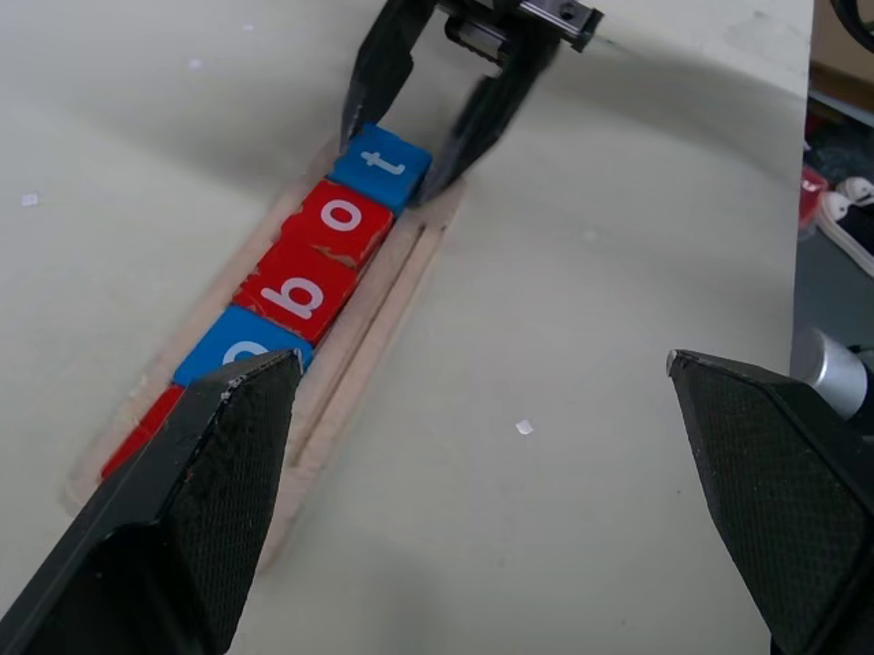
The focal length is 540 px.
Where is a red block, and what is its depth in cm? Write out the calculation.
Location: (335, 221)
Endpoints: (302, 205), (378, 243)
Span in pixels = sqrt((378 - 302)^2 + (243 - 205)^2) = 85 px
Actual span: about 3.1 cm
Depth = focal length * actual span / span in pixels = 540 * 3.1 / 85 = 19.7 cm
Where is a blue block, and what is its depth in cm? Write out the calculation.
Location: (380, 167)
Endpoints: (349, 149), (415, 185)
Span in pixels = sqrt((415 - 349)^2 + (185 - 149)^2) = 75 px
Actual span: about 2.9 cm
Depth = focal length * actual span / span in pixels = 540 * 2.9 / 75 = 20.9 cm
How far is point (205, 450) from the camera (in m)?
0.064
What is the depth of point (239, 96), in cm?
22.5
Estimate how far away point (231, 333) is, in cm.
16.6
